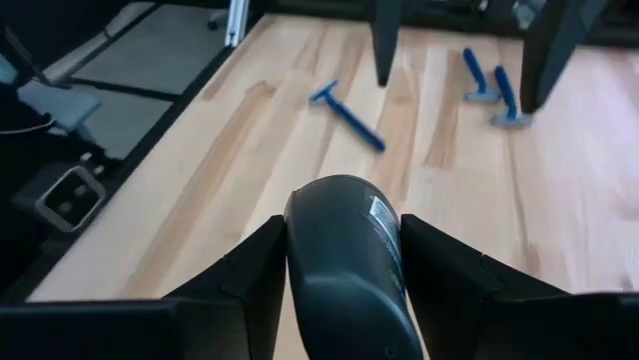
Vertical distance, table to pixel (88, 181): 3.4 centimeters
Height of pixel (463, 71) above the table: 0.0 centimeters
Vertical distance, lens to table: 24.9 centimeters
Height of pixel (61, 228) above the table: 2.1 centimeters
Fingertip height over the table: 15.2 centimeters
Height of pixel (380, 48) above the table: 17.4 centimeters
